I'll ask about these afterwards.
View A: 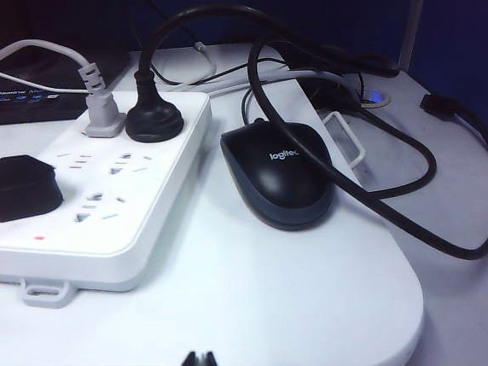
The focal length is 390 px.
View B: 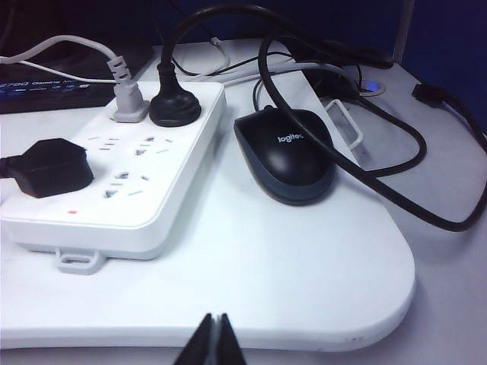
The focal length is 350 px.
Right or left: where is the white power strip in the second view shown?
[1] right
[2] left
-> [2] left
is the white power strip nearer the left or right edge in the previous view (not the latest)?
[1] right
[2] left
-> [2] left
